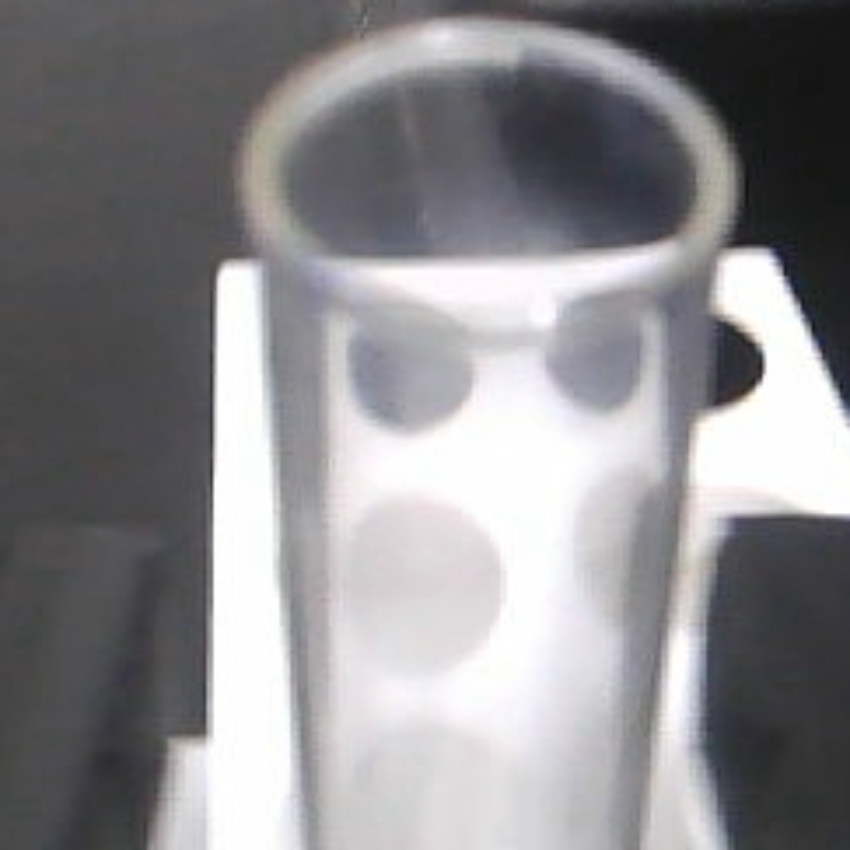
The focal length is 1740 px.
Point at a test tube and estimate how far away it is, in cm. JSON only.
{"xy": [491, 201], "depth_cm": 11.4}
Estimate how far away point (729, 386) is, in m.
0.185
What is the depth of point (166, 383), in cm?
33.2
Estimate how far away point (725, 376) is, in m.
0.186
